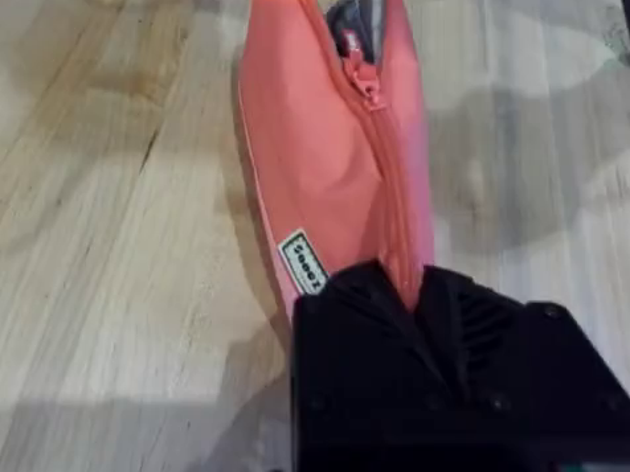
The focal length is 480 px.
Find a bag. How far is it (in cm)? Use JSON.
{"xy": [331, 101], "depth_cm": 20.5}
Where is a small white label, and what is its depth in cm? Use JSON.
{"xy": [302, 261], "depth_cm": 20.8}
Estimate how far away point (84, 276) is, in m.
0.243
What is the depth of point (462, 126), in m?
0.352
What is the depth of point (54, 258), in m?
0.243
